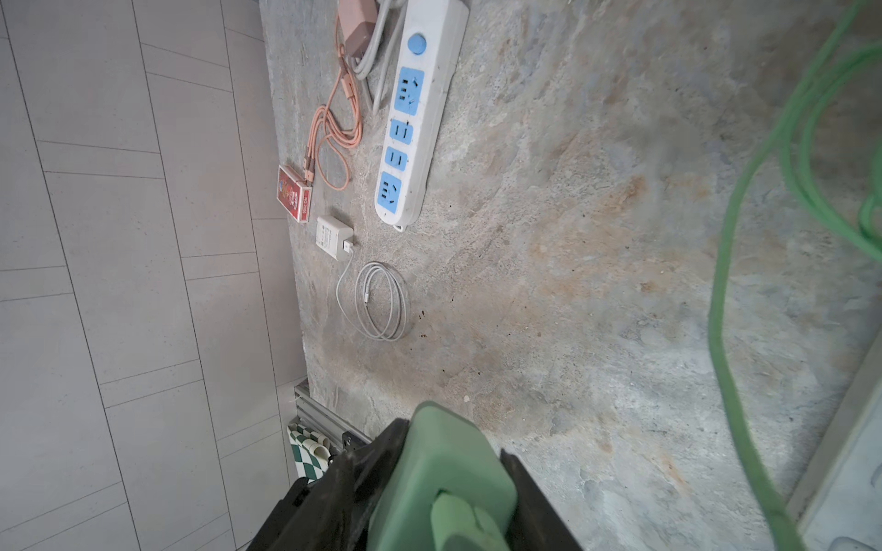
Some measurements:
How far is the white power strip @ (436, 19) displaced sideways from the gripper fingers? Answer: Best guess: 5 mm right.
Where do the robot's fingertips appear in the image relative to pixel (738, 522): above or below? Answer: The robot's fingertips appear above pixel (738, 522) in the image.
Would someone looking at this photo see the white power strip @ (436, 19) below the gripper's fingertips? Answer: No.
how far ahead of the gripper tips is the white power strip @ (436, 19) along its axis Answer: Close to 276 mm.
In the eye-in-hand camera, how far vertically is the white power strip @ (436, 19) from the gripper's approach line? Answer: Around 166 mm up, I think.
